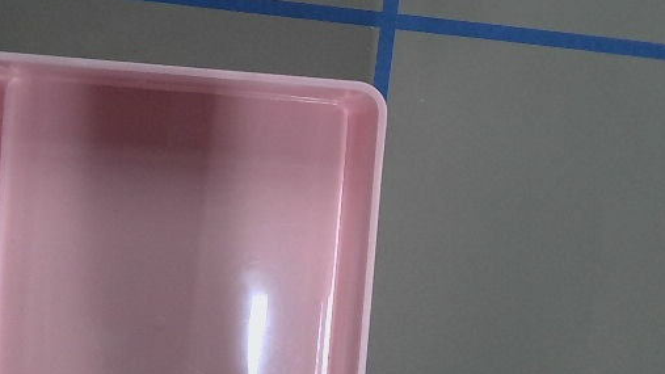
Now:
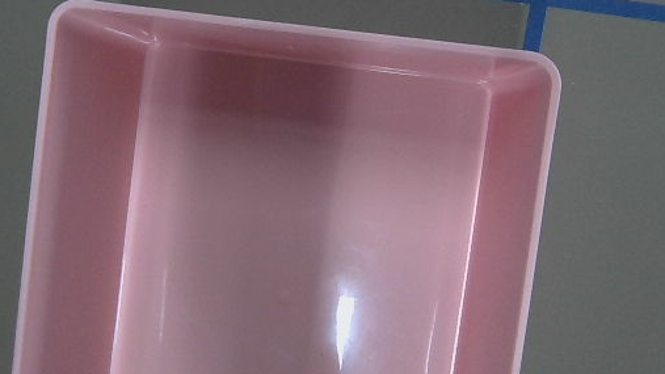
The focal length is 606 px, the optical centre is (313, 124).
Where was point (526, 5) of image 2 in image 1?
[377, 29]
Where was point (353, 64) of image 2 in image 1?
[215, 91]
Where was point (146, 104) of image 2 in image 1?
[8, 138]
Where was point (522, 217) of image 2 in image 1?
[364, 234]
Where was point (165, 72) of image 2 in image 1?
[27, 105]
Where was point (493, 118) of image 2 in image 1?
[351, 137]
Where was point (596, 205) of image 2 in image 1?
[449, 213]
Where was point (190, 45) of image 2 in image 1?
[51, 77]
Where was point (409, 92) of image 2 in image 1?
[271, 115]
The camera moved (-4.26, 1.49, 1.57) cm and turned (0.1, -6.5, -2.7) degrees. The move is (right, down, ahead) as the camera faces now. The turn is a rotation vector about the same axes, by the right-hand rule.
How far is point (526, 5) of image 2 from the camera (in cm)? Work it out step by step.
Match in image 1: (377, 29)
Lens distortion: small
Without the rotation = (377, 29) rotated by (-0.1, 6.5, 2.7) degrees = (452, 33)
Disparity in x = 452 - 526 = -74 px
Pixels from centre = 452 - 313 = 139 px
Depth = (focal length * move right - pixels from centre * move ahead) / disparity = (606 * (-4.26) - 139 * 1.57) / (-74) = (-2581.56 - 218.23) / (-74) = -2799.79 / (-74) = 37.8 cm
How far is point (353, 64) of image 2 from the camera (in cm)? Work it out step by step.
Match in image 1: (215, 91)
Lens distortion: small
Without the rotation = (215, 91) rotated by (-0.1, 6.5, 2.7) degrees = (286, 90)
Disparity in x = 286 - 353 = -67 px
Pixels from centre = 286 - 313 = -27 px
Depth = (focal length * move right - pixels from centre * move ahead) / disparity = (606 * (-4.26) - (-27) * 1.57) / (-67) = (-2581.56 - (-42.39)) / (-67) = -2539.17 / (-67) = 37.9 cm
